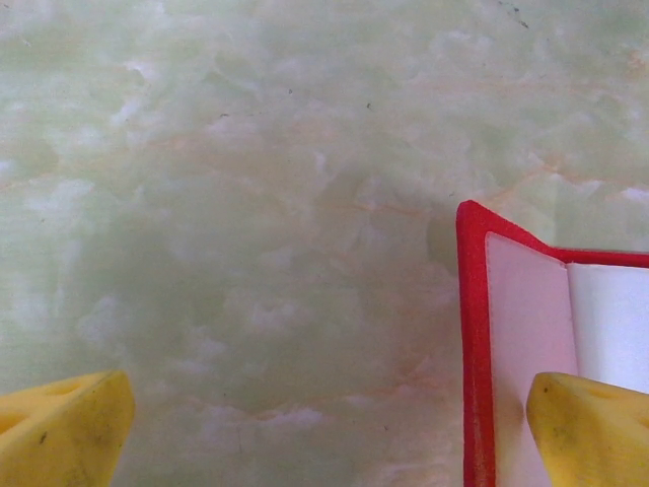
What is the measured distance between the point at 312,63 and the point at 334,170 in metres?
0.042

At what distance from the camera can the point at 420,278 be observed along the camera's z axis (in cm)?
13.3

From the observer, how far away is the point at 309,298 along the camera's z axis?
0.126 meters

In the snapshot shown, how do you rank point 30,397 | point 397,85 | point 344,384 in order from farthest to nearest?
point 397,85 > point 344,384 > point 30,397

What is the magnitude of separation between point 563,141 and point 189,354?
15.5cm

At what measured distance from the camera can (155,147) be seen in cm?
13.0

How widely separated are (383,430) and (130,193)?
10.8 cm

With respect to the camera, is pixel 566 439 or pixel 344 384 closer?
pixel 566 439

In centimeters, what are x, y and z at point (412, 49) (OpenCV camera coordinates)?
(3.4, -7.4, 15.2)

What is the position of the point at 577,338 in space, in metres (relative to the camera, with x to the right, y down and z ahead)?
(0.083, 0.031, 0.130)

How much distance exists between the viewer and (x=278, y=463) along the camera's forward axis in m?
0.115

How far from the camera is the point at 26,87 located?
0.128m

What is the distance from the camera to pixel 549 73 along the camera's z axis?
0.158 meters

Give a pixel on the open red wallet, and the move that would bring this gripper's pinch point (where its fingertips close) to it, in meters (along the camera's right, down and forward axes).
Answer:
[527, 346], offset (0.053, -0.003, 0.009)

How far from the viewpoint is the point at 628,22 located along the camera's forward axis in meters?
0.169

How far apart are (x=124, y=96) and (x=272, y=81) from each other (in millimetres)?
50

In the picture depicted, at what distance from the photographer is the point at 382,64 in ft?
0.487

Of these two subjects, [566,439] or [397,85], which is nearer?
[566,439]
